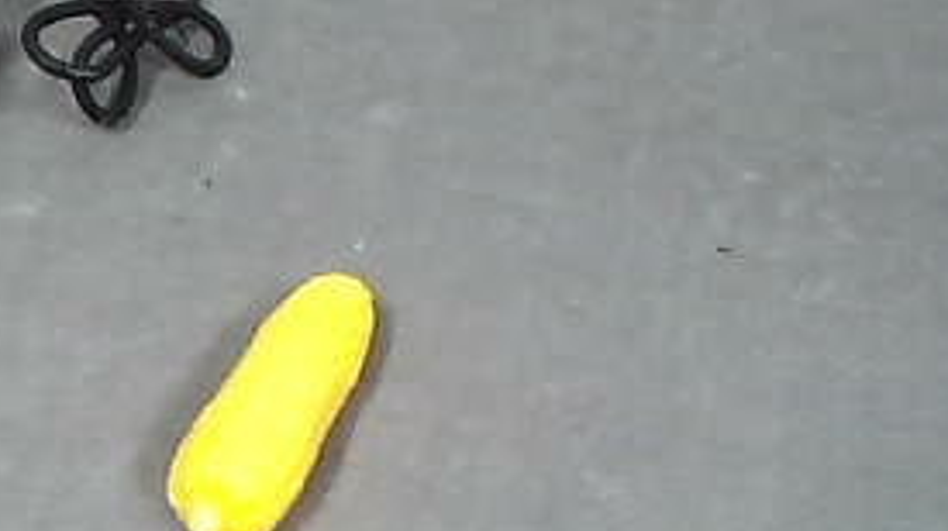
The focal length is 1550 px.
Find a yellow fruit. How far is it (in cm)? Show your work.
Pixel: (249, 449)
Opposite edges: (229, 376), (321, 437)
Size in pixels = √((321 − 229)² + (437 − 376)²) = 110 px
Physical size ≈ 4.0 cm
Depth = focal length × physical size ÷ size in pixels = 1550 × 4.0 ÷ 110 = 56.4 cm
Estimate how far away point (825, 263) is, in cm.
65.1
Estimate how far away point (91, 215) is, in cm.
66.6
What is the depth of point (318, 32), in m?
0.746
